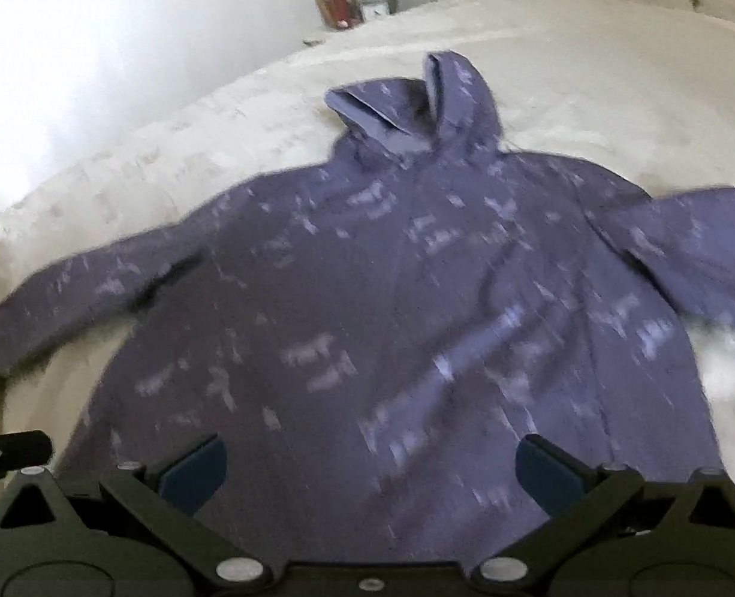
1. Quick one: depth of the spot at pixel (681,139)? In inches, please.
17.4 in
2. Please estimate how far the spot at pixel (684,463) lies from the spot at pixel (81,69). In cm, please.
158.4 cm
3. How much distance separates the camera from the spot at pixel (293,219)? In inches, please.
16.9 in
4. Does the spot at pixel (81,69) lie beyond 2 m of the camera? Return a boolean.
false
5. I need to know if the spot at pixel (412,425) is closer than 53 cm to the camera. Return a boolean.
true
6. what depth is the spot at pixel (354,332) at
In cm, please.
31.6 cm
